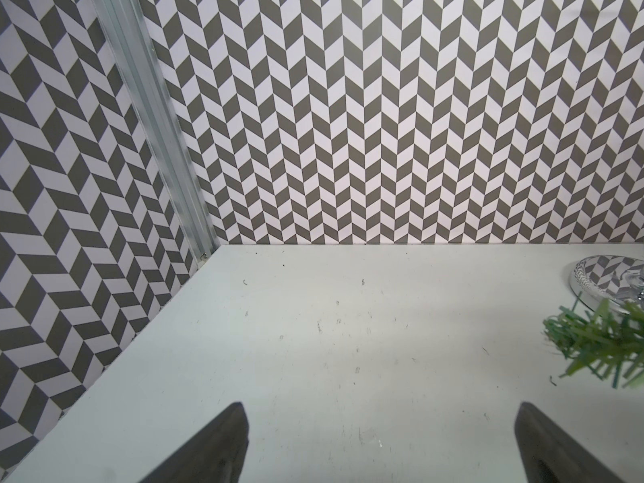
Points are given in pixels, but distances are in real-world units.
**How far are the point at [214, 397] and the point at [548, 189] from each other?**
22.2 in

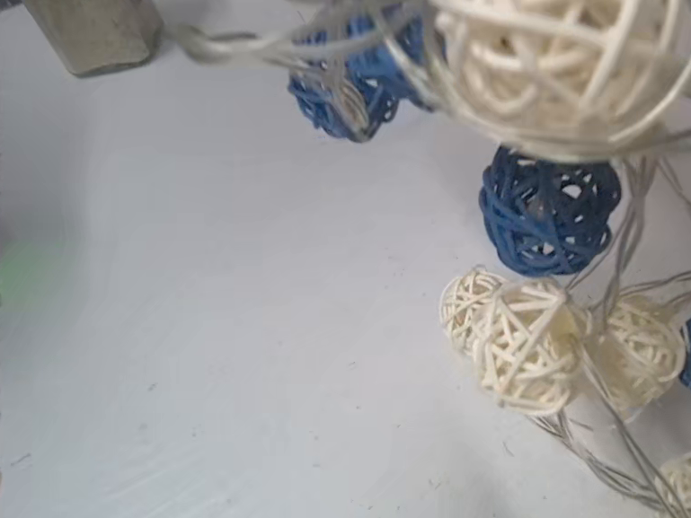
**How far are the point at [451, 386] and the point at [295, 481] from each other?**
2.4 in

